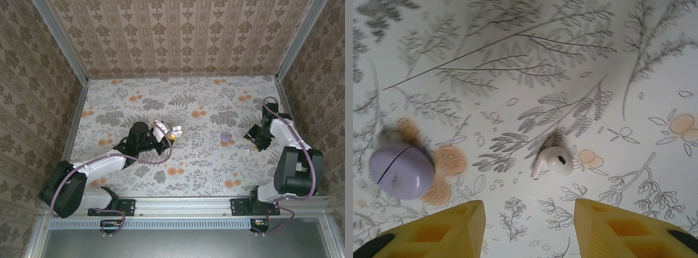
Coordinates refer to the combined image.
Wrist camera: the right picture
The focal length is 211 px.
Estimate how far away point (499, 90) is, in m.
0.133
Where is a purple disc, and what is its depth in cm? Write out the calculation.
Location: (401, 171)
Edges: (374, 151), (430, 187)
Size in the image = √((430 - 374)² + (187 - 151)²) = 67 px
True size ≈ 4.8 cm
Distance from the camera = focal length × true size / size in the image = 211 × 4.8 / 67 = 15.1 cm
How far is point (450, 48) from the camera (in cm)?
12.8
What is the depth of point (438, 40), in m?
0.127
